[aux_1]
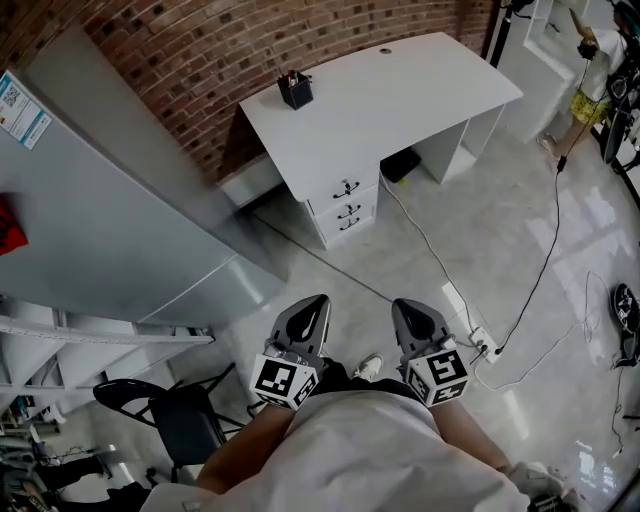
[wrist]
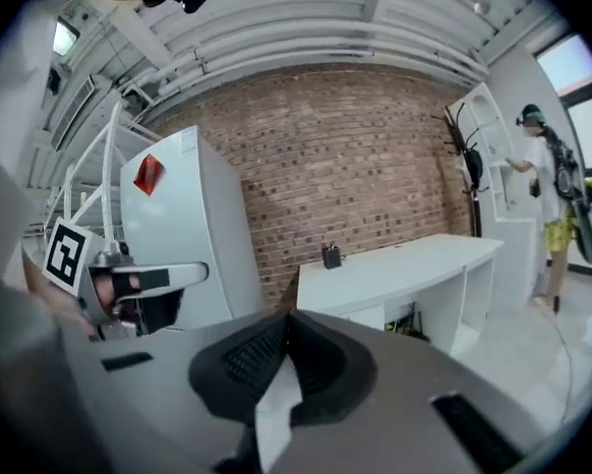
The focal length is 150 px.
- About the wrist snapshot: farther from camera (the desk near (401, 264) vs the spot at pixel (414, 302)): spot at pixel (414, 302)
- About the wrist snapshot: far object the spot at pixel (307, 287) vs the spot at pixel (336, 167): spot at pixel (336, 167)
